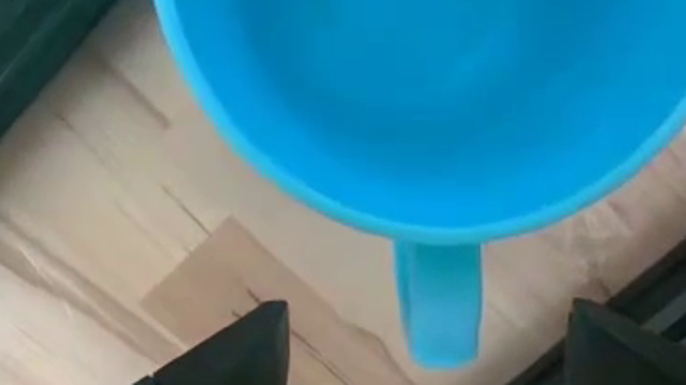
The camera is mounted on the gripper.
**Question:** hand lined up w/ the blue cup to within 2.3cm?
1. Yes
2. No
**Answer:** 2.

**Question:** How far does the hand have to reach forward to get level with the blue cup?
1. 4cm
2. 7cm
3. 5cm
**Answer:** 2.

